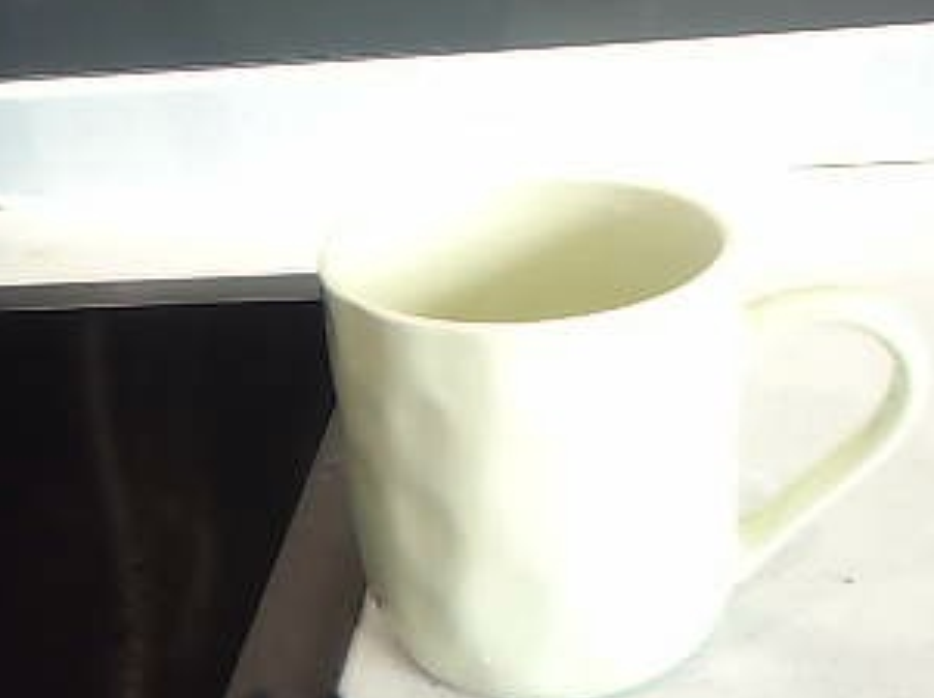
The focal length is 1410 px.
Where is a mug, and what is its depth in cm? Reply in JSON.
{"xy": [544, 342], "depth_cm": 26.6}
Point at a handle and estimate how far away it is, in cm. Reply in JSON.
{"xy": [833, 476], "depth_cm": 30.7}
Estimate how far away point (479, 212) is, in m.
0.337
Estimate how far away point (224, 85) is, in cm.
62.1
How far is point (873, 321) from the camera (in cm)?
29.2
